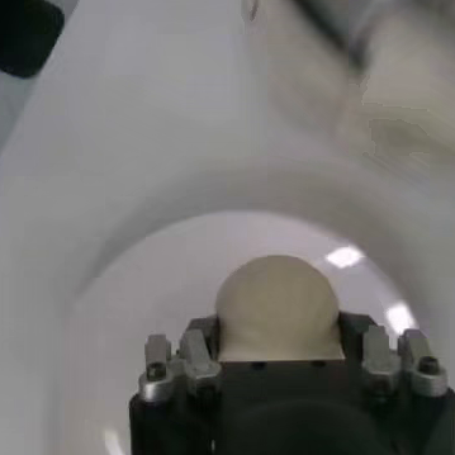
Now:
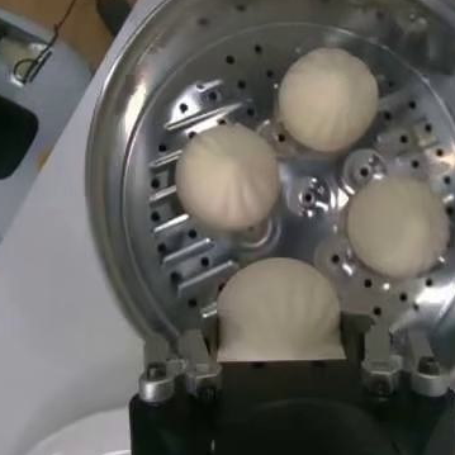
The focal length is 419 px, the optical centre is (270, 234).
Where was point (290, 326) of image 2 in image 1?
moved
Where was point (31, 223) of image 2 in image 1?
[96, 13]
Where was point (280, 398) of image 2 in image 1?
on the gripper
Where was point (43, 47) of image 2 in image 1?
out of view
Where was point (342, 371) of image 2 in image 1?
on the gripper
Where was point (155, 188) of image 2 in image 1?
out of view
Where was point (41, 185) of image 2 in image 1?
out of view
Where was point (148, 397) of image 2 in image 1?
on the gripper
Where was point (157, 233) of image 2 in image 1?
out of view
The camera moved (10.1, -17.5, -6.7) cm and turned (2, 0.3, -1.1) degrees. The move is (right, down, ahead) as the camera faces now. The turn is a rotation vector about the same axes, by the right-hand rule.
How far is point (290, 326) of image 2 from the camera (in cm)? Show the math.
Same point in image 1: it moved, so can't triangulate
Depth ≈ 22.7 cm
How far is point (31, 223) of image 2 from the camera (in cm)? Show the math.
Same point in image 1: (96, 13)
Lens distortion: small
Corrected for the turn = (96, 13) rotated by (-2, -0.3, 1.1) degrees = (101, 28)
Parallax in y = 28 - 223 = -195 px
Pixels from centre = 28 - 234 = -206 px
Depth = (focal length * move down - pixels from centre * move ahead) / parallax = (419 * (-17.5) - (-206) * (-6.7)) / (-195) = (-7332.5 - 1380.2) / (-195) = -8712.7 / (-195) = 44.7 cm
